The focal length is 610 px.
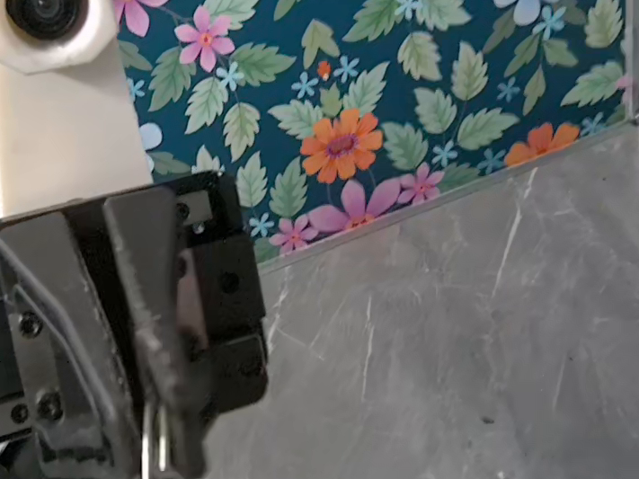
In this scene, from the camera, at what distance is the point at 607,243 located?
0.70m

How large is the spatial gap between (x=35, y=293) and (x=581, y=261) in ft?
2.07

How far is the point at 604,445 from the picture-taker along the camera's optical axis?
0.55 metres

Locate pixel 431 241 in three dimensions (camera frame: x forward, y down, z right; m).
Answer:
(0.744, -0.003, 0.114)

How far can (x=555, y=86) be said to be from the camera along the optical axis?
86.0 cm

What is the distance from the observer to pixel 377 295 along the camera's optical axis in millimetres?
698

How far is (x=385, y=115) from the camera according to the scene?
79.7 cm

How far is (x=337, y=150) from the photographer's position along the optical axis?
2.625 ft

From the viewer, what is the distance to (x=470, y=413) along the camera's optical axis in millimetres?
580

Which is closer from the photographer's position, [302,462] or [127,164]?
[127,164]

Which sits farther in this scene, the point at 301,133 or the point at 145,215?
the point at 301,133

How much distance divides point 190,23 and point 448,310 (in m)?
0.39

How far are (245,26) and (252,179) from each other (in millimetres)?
186

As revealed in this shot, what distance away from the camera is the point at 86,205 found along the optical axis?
16.4 centimetres

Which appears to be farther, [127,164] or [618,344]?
[618,344]

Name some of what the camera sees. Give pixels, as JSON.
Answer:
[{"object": "small silver ring", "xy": [155, 439]}]

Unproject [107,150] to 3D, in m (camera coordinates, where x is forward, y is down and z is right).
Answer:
(0.178, -0.026, -0.065)

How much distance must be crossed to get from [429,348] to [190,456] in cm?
54.4
